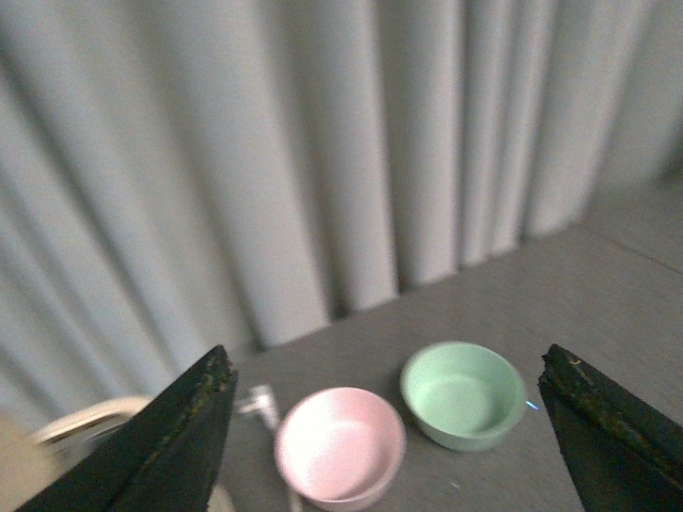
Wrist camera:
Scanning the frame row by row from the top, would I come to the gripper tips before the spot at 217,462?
yes
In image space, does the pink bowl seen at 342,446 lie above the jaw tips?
no
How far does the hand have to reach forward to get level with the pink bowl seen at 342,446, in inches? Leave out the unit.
8.3
